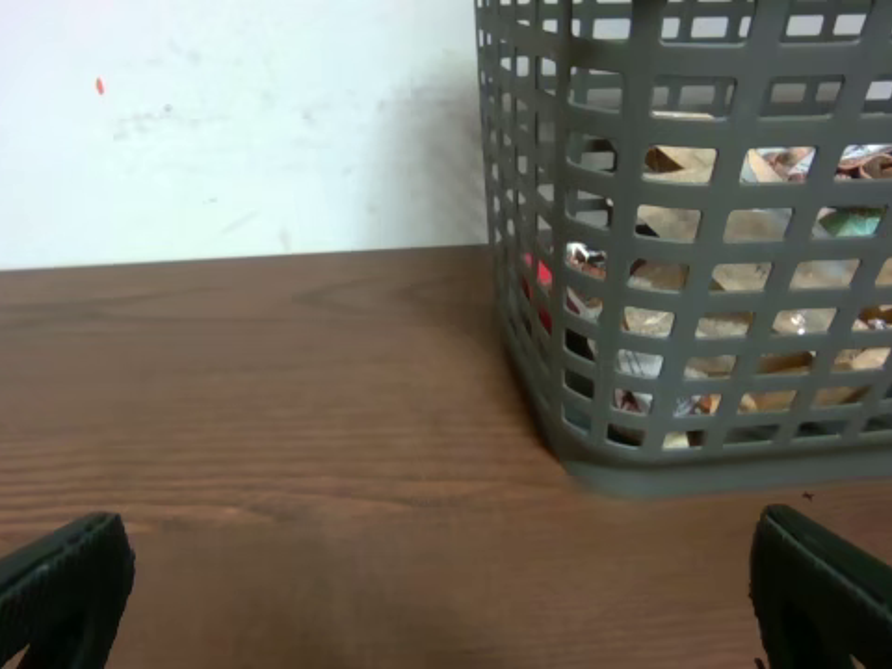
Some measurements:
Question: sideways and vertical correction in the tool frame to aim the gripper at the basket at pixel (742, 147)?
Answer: 110 mm right, 41 mm up.

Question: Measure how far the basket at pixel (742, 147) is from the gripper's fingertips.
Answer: 180 mm.

